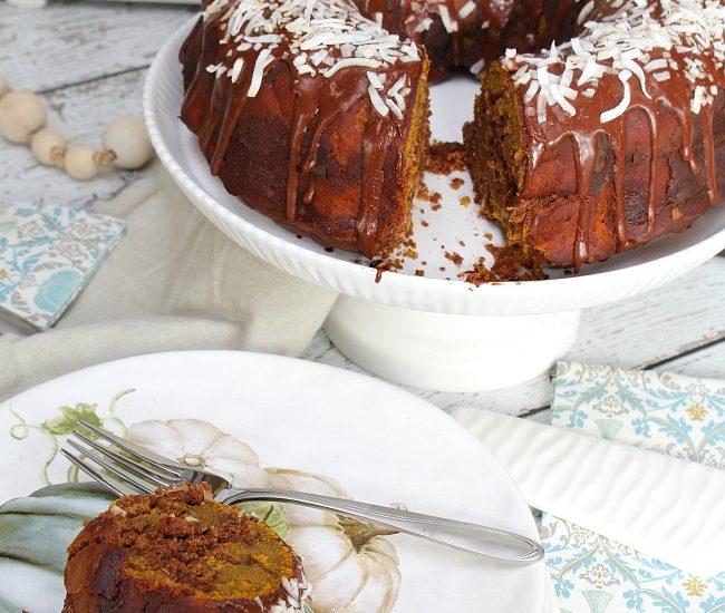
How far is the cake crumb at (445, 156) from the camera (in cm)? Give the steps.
Edge pixels: (426, 161), (466, 161)
Physical size ≈ 2.0 cm
Size in pixels = 466 - 426 = 40 px
Focal length ≈ 1770 px
Distance = focal length × physical size / size in pixels = 1770 × 2.0 / 40 = 88.5 cm
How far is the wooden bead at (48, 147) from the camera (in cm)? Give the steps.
Edge pixels: (48, 127), (48, 166)
Physical size ≈ 2.2 cm
Size in pixels = 166 - 127 = 39 px
Distance = focal length × physical size / size in pixels = 1770 × 2.2 / 39 = 99.8 cm
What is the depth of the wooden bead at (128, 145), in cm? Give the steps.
Edge pixels: (128, 114), (128, 170)
Physical size ≈ 3.1 cm
Size in pixels = 170 - 114 = 56 px
Distance = focal length × physical size / size in pixels = 1770 × 3.1 / 56 = 98.0 cm
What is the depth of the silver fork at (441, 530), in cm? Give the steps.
Edge pixels: (65, 439), (536, 561)
Physical size ≈ 20.2 cm
Size in pixels = √((536 - 65)² + (561 - 439)²) = 487 px
Distance = focal length × physical size / size in pixels = 1770 × 20.2 / 487 = 73.4 cm
